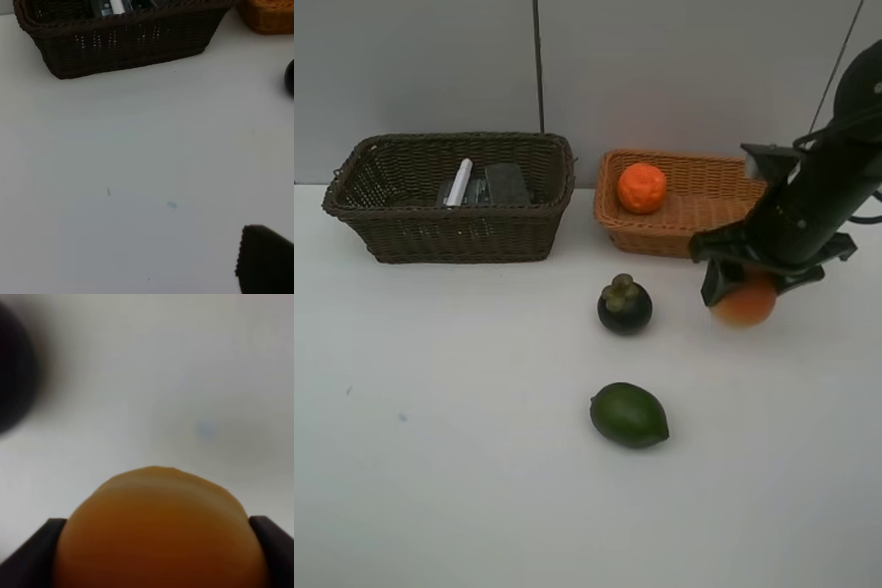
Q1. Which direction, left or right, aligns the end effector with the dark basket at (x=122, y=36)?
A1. right

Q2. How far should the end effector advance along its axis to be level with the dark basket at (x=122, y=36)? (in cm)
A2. approximately 40.6 cm

